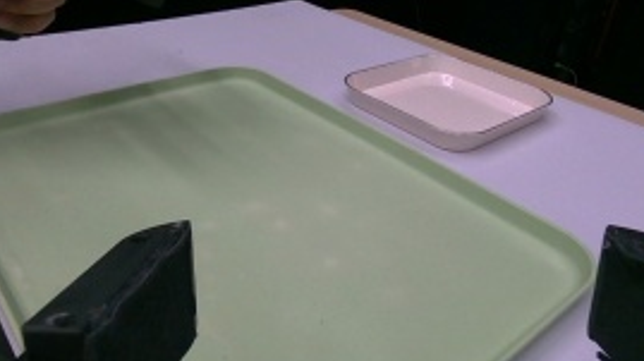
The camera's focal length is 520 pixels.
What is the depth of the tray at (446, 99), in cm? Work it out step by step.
Real size ≈ 16.0 cm
Opposite edges: (360, 72), (520, 128)
Size in pixels = √((520 − 360)² + (128 − 72)²) = 170 px
Distance = focal length × real size ÷ size in pixels = 520 × 16.0 ÷ 170 = 48.9 cm
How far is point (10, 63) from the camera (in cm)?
51.7
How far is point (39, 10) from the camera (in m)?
0.331
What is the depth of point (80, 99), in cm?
41.8
